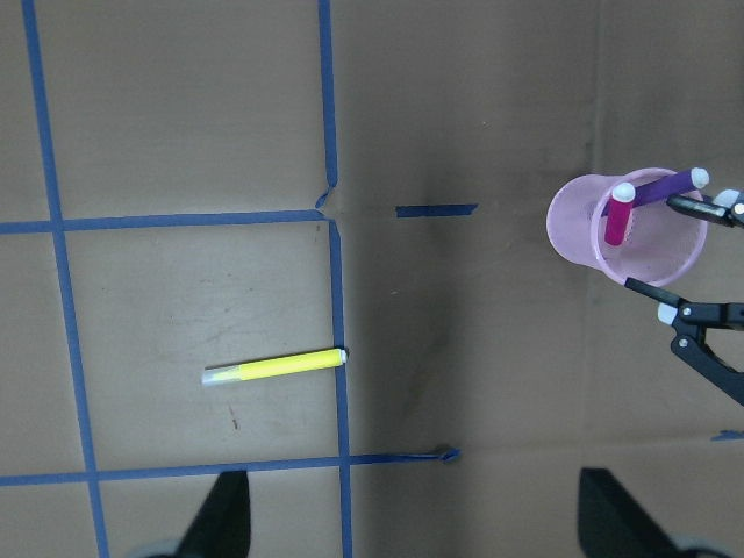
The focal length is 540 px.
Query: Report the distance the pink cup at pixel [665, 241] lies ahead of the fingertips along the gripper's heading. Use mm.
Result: 287 mm forward.
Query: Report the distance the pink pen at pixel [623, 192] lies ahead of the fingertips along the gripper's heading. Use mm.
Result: 230 mm forward.
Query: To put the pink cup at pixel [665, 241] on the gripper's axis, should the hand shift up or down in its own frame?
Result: In the gripper's frame, pointing straight at the pink cup at pixel [665, 241] requires the gripper to move up.
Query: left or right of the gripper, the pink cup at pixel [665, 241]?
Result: From what I can see, right.
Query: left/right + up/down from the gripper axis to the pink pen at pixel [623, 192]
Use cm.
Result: Move the gripper 16.3 cm to the right and 9.7 cm up.
